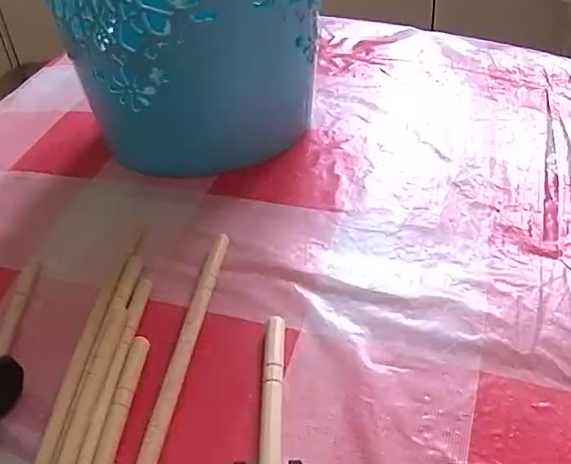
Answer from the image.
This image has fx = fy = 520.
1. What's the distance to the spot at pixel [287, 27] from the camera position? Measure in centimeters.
Close to 18.6 cm.
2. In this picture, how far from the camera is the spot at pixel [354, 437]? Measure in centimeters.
12.9 cm.
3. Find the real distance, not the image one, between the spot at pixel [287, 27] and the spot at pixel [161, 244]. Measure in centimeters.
About 9.4 cm.
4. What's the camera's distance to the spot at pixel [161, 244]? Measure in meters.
Close to 0.188 m.
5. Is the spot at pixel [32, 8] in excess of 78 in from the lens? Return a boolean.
false
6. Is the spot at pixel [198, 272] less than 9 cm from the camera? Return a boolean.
false
